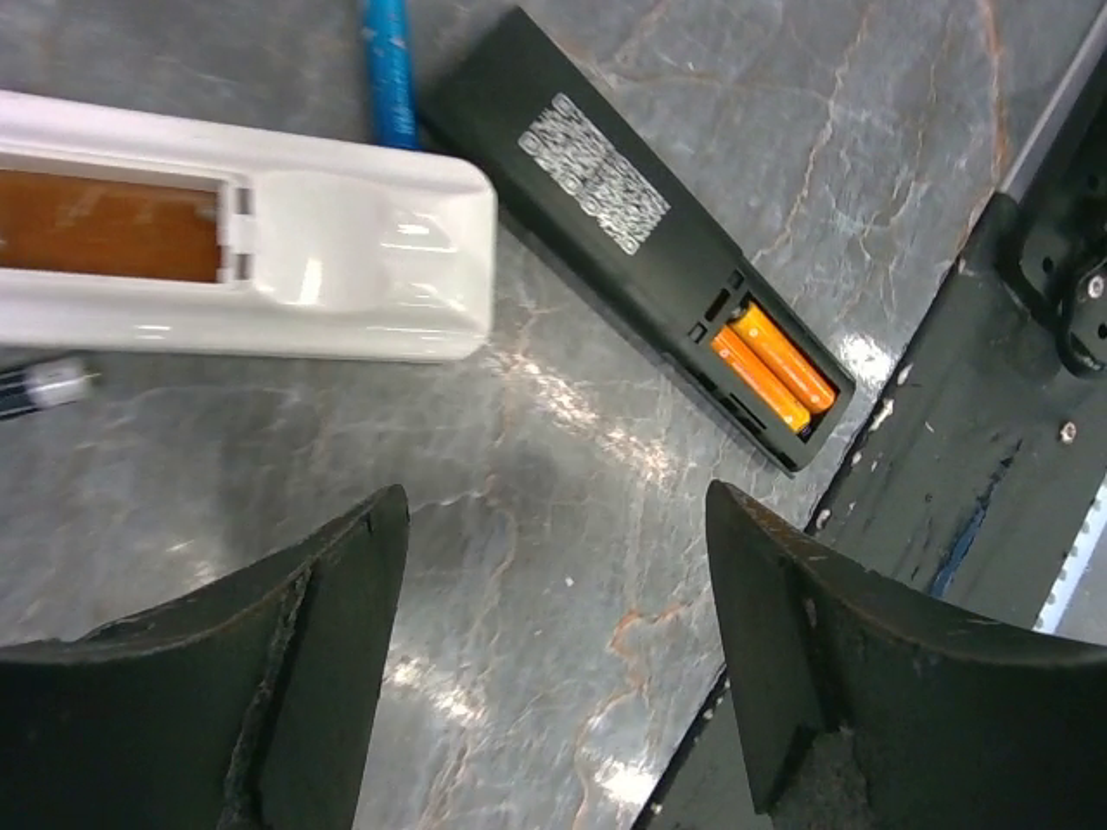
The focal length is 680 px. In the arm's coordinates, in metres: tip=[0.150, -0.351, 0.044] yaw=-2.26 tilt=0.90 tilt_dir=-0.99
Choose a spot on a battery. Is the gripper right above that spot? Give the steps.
Battery: at (758, 332)
Going straight down, the gripper lands at: (506, 485)
Gap right in the image ~ 0.072 m
Gap up in the image ~ 0.043 m
Image right, in the arm's axes = (cos(yaw), sin(yaw)) = (cos(-2.26), sin(-2.26)) = (-0.636, -0.772)
Image up, in the arm's axes = (-sin(yaw), cos(yaw)) = (0.772, -0.636)
Move = gap right * image right + gap up * image up = 0.072 * (-0.636, -0.772) + 0.043 * (0.772, -0.636) = (-0.013, -0.083) m
Target = tip + move = (0.150, -0.351) + (-0.013, -0.083) = (0.137, -0.434) m
Length of the move = sqrt((-0.013)**2 + (-0.083)**2) = 0.084 m
Lined up (within 0.02 m)? 0.084 >= 0.02, so no
